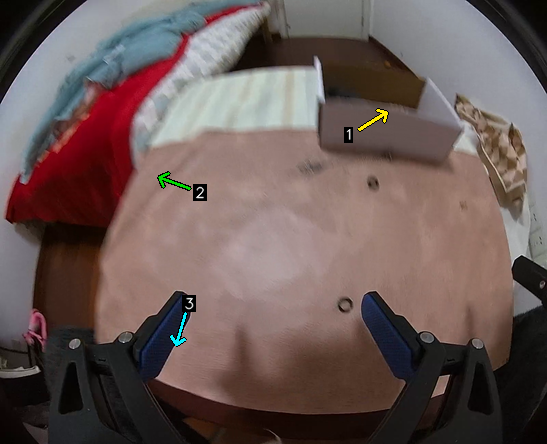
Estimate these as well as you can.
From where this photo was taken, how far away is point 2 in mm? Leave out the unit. 252
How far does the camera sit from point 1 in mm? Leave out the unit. 166
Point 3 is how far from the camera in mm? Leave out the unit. 171
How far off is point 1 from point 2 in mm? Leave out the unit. 289
